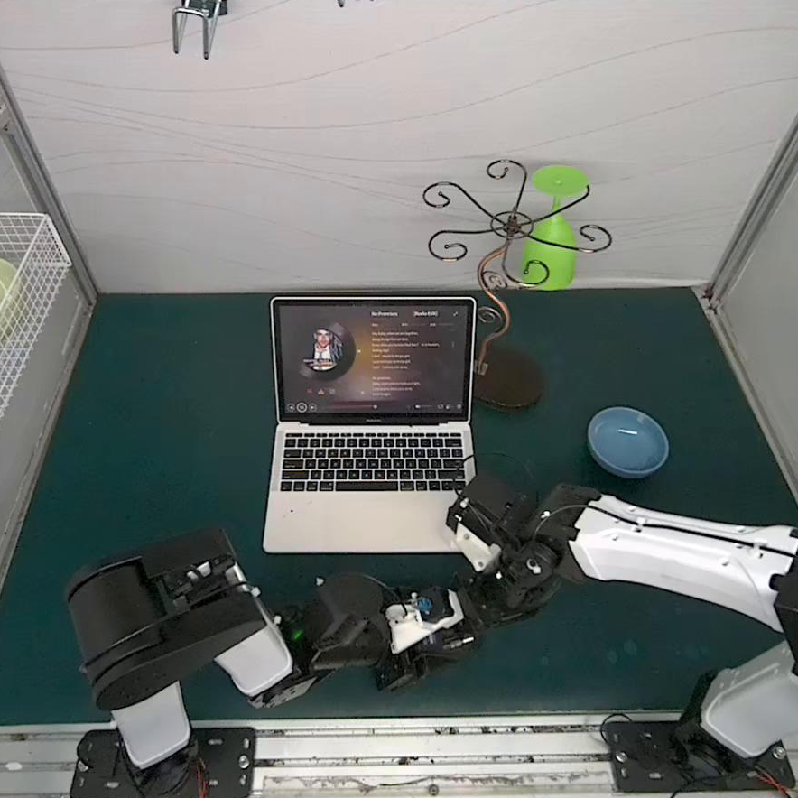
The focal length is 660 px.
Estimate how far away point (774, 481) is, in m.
1.012
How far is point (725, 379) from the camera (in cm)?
113.1
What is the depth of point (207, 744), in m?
0.760
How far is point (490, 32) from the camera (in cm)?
90.0
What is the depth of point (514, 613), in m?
0.745
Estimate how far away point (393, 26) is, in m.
0.887
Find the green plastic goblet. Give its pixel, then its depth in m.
(550, 246), 0.857 m
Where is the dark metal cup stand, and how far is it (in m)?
(512, 379), 1.099 m
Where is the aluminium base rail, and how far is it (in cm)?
(389, 762), 76.3 cm
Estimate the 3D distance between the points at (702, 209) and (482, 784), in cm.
94.5
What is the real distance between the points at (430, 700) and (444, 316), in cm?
50.9
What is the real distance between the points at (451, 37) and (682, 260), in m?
0.622
